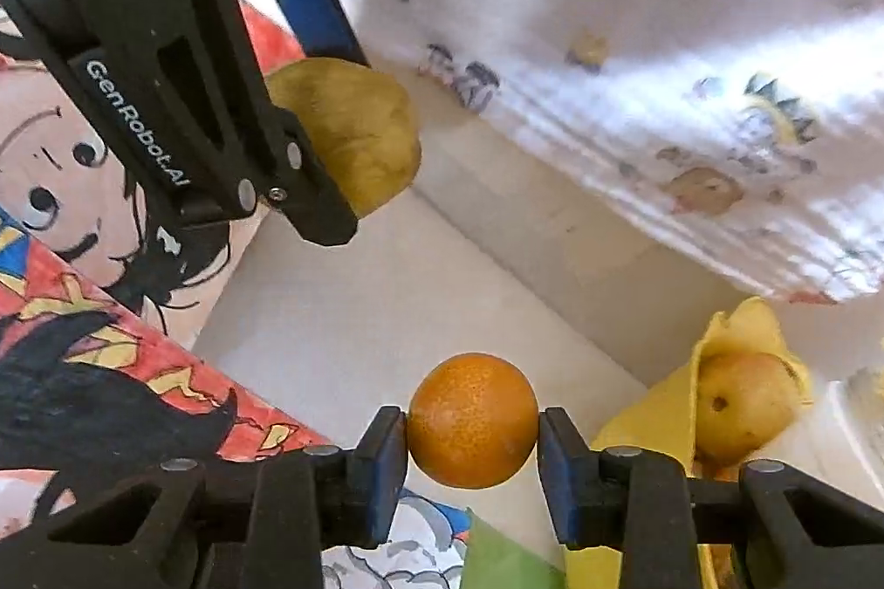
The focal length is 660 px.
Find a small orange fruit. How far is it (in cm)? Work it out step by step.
Pixel: (472, 421)
Edge pixels: (472, 353), (472, 488)
Apparent span = 488 - 353 = 135 px
Actual span ≈ 3.0 cm
Distance = focal length · actual span / apparent span = 660 · 3.0 / 135 = 14.7 cm
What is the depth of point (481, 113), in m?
0.266
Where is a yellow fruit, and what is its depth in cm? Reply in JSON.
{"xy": [356, 113], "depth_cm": 18.6}
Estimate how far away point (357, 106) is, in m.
0.187
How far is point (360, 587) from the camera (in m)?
0.204
